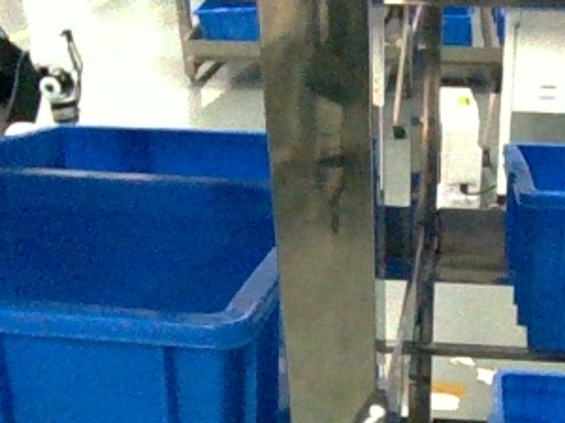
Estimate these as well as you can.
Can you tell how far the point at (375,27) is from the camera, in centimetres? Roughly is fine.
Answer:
25 cm.
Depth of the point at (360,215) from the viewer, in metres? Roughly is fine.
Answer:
0.27 m.
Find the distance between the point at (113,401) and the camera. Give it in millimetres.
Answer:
449 mm.
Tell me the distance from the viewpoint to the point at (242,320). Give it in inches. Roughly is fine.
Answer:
17 in.
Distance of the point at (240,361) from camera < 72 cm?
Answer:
Yes.
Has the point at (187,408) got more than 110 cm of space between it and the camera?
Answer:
No.
